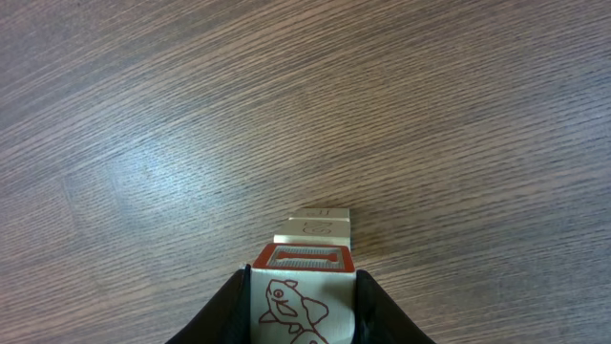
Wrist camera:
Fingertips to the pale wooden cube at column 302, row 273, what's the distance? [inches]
0.4 in
